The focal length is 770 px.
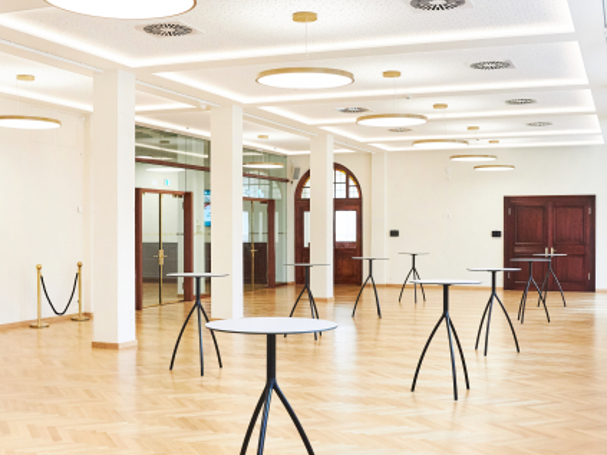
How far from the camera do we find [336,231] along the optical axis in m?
18.6

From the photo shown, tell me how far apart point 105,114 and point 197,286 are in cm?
252

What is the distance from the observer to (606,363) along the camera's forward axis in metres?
7.23

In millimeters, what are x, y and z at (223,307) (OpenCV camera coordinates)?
(-1151, 1151, 11039)

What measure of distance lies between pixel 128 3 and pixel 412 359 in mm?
4436

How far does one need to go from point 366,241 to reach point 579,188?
4.88 m

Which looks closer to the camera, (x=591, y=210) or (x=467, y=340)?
(x=467, y=340)

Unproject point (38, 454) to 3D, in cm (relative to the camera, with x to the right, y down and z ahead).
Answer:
(-149, 128, 435)

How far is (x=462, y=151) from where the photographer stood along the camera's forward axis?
678 inches

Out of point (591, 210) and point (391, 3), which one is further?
point (591, 210)

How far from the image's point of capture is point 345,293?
16.0m

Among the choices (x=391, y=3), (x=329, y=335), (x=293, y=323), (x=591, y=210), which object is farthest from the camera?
(x=591, y=210)

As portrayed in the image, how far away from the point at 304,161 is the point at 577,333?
10.2m

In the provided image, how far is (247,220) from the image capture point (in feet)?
55.9

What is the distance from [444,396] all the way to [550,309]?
292 inches

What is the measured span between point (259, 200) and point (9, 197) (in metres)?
7.56

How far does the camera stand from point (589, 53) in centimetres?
771

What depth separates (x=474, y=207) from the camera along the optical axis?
1716 cm

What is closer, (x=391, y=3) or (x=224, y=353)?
(x=391, y=3)

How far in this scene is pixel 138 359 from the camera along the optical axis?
7654mm

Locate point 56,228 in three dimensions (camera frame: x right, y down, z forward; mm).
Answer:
(-3616, 21, 11311)

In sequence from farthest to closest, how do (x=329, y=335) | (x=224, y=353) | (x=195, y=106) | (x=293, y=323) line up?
(x=195, y=106) → (x=329, y=335) → (x=224, y=353) → (x=293, y=323)

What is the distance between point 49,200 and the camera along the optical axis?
36.5 feet
